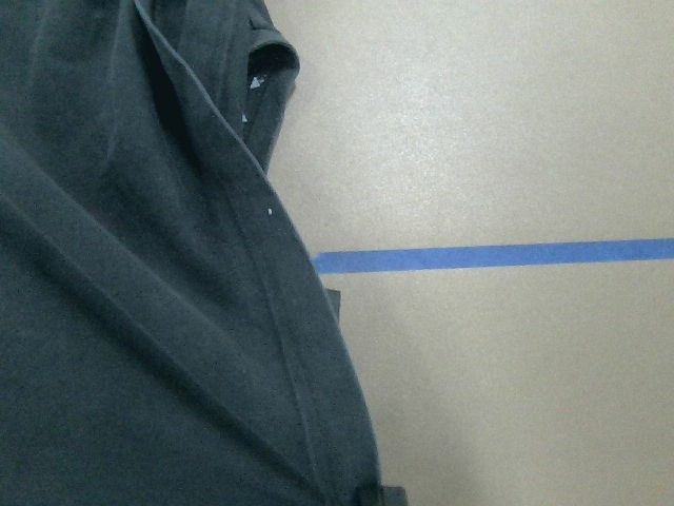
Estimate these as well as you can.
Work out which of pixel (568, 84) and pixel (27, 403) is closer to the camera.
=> pixel (27, 403)
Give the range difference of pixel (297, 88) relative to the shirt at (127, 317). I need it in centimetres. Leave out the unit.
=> 6.0
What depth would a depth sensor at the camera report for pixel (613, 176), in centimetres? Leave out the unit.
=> 24.0
